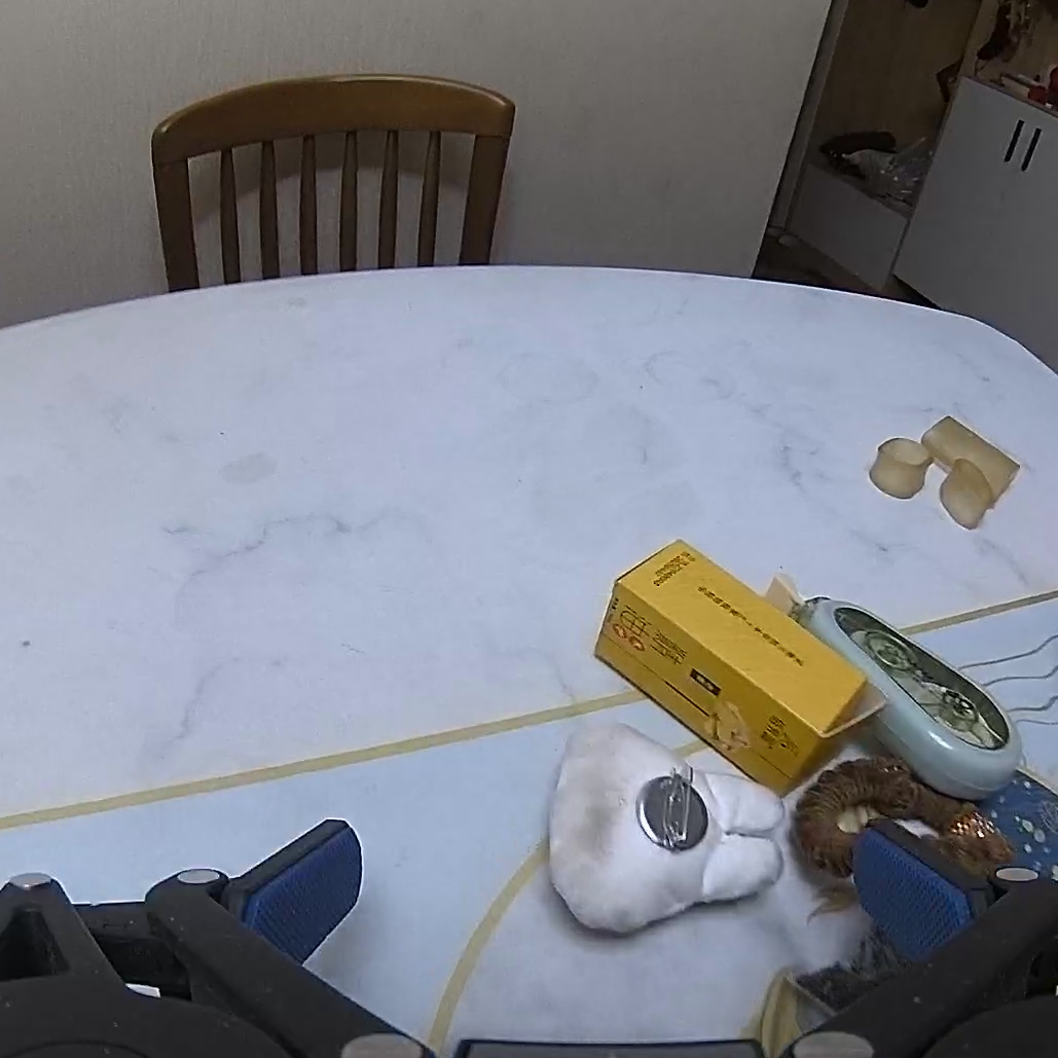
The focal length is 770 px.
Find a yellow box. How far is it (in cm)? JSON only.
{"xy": [688, 632], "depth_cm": 20.5}
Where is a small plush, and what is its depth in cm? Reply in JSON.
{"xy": [614, 874], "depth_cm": 16.6}
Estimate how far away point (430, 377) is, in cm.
32.2
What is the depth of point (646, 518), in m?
0.28
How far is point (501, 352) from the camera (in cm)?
34.6
